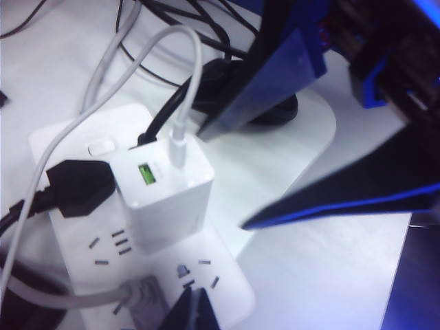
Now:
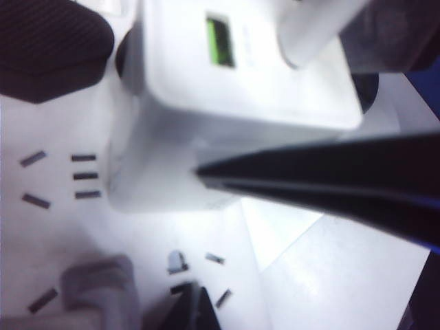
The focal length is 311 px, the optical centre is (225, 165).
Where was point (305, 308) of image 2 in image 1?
[304, 281]
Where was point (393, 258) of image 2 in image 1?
[374, 224]
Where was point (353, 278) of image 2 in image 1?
[340, 249]
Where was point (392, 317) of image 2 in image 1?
[387, 269]
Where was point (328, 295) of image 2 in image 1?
[322, 267]
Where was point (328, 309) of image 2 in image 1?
[324, 277]
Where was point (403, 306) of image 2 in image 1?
[395, 257]
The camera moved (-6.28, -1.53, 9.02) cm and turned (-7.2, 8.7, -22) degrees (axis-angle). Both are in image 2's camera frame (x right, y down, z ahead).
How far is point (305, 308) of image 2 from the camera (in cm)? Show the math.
Match in image 1: (304, 281)
Lens distortion: small
Without the rotation = (304, 281) rotated by (7.2, -8.7, 22) degrees = (215, 249)
Shift in x = 215 - 305 = -90 px
Pixels from centre = 215 - 225 = -10 px
Depth = (focal length · move right - pixels from centre · move ahead) / shift = (311 · (-6.28) - (-10) · 9.02) / (-90) = (-1953.08 - (-90.2)) / (-90) = -1862.88 / (-90) = 20.7 cm
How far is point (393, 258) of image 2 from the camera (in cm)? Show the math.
Match in image 1: (374, 224)
Lens distortion: small
Without the rotation = (374, 224) rotated by (7.2, -8.7, 22) degrees = (295, 222)
Shift in x = 295 - 393 = -98 px
Pixels from centre = 295 - 225 = 70 px
Depth = (focal length · move right - pixels from centre · move ahead) / shift = (311 · (-6.28) - 70 · 9.02) / (-98) = (-1953.08 - 631.4) / (-98) = -2584.48 / (-98) = 26.4 cm
